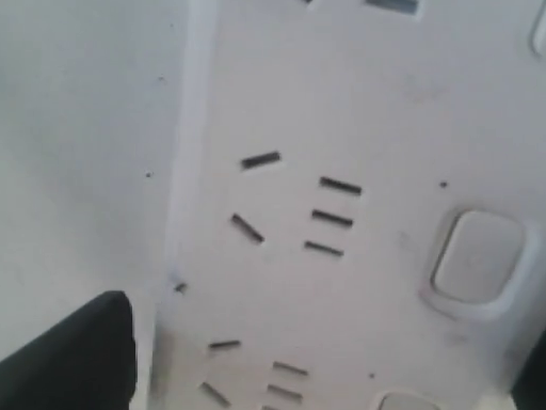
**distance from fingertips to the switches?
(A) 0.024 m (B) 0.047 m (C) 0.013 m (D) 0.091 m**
(B) 0.047 m

